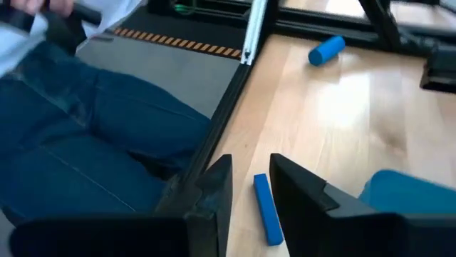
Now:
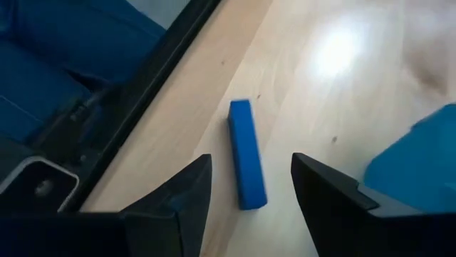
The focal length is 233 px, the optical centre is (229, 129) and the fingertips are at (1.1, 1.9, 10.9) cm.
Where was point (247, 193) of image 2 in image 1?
[270, 233]
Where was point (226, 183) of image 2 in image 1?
[257, 229]
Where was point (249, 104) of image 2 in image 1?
[265, 176]
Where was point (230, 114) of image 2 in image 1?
[254, 182]
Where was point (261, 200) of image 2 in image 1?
[279, 239]
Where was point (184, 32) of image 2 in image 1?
[218, 126]
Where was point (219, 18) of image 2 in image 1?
[239, 113]
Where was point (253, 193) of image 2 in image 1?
[274, 234]
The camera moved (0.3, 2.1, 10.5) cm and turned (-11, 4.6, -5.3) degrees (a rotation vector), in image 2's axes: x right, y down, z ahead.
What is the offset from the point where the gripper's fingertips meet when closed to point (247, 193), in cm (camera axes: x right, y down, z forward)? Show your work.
Match in image 1: (270, 233)
Lens distortion: small
Corrected for the turn = (270, 233) rotated by (11, -4.6, 5.3) degrees = (242, 185)
Parallax in y = 185 - 193 = -8 px, too small to triangulate
Depth by eye ≈ 13.7 cm
Right of the camera = (x - centre x) · depth / focal length = (247 - 229) · 13.7 / 233 = 1.1 cm
Down from the camera = (y - centre y) · depth / focal length = (193 - 129) · 13.7 / 233 = 3.8 cm
From the fingertips = (right, down, depth) - fingertips = (1.1, 3.8, 13.7) - (1.1, 1.9, 10.9) = (0.0, 1.9, 2.8) cm
If I closed now, would that point be between the fingertips? no
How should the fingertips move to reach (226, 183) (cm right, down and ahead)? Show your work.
Match in image 1: (257, 229)
Lens distortion: small
Corrected for the turn = (257, 229) rotated by (11, -4.6, 5.3) degrees = (230, 180)
Parallax in x = 230 - 226 = 4 px, too small to triangulate
Depth by eye ≈ 16.0 cm
Right of the camera = (x - centre x) · depth / focal length = (226 - 229) · 16.0 / 233 = -0.2 cm
Down from the camera = (y - centre y) · depth / focal length = (183 - 129) · 16.0 / 233 = 3.7 cm
From the fingertips = (right, down, depth) - fingertips = (-0.2, 3.7, 16.0) - (1.1, 1.9, 10.9) = (-1.3, 1.8, 5.1) cm
If I closed now, would that point be between the fingertips? no
